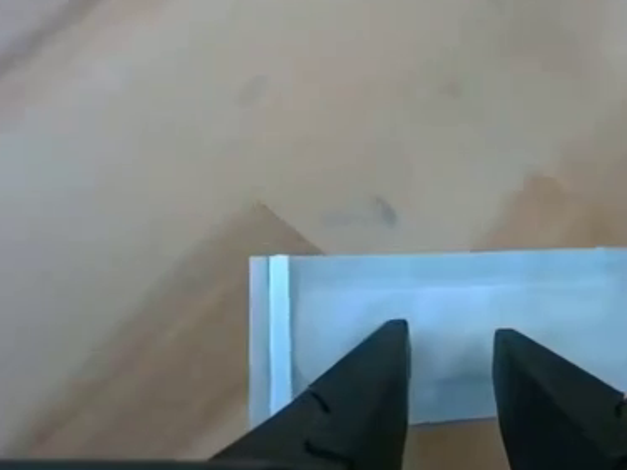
Q1. How far back from the lens is the long pale strip packet at (525, 291)? (in cm) Format: JSON
A1. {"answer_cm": 11.2}

Q2. Tell me which of point (584, 459) and point (171, 347) sits nearer to the lens. Format: JSON
A2. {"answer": "point (584, 459)"}

Q3. What's the depth to point (626, 280)? (in cm) Format: JSON
A3. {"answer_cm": 11.3}

Q4. How much distance separates the camera from point (534, 143)? (in cm) Format: JSON
A4. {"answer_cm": 12.3}

Q5. How far would I have to move to get from the long pale strip packet at (525, 291) to point (27, 146) in a straight line? (in cm) Format: JSON
A5. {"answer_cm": 10.6}

Q6. I need the actual distance from point (350, 206) to point (311, 283), not the on-screen one. (in cm) Format: JSON
A6. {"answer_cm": 1.9}

Q7. What's the distance from my viewpoint to point (27, 146)? (in cm) Format: JSON
A7. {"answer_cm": 11.7}

Q8. Estimate depth: point (311, 283). (in cm) Format: JSON
A8. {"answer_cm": 11.1}

